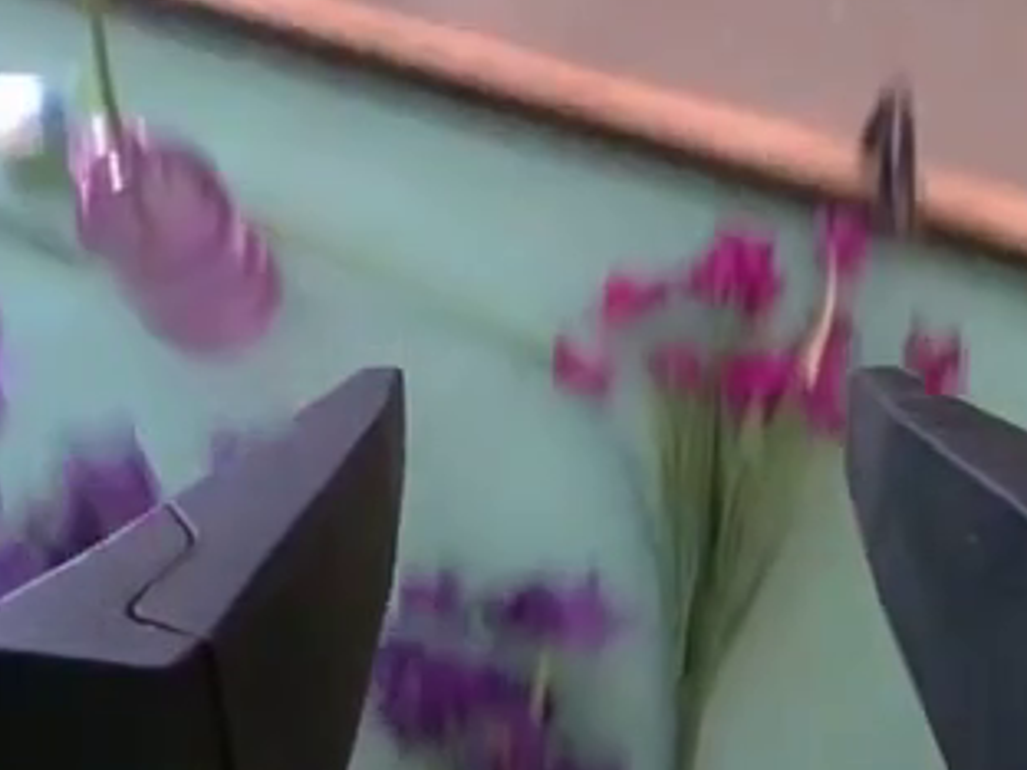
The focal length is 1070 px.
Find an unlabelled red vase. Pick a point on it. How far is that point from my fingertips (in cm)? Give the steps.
Where the fingertips would meet: pixel (656, 423), depth ≈ 10.9 cm
Unlabelled red vase: pixel (166, 228), depth ≈ 42.4 cm
Forward = object depth − fingertip depth = 42.4 − 10.9 = 31.5 cm
Right of the fingertips ≈ -16.4 cm
Down from the fingertips ≈ -2.3 cm
Distance = √(forward² + right² + down²) = √(31.5² + (-16.4)² + (-2.3)²) = 35.6 cm
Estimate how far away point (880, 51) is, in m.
1.617
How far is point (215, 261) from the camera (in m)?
0.449
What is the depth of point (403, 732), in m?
0.405
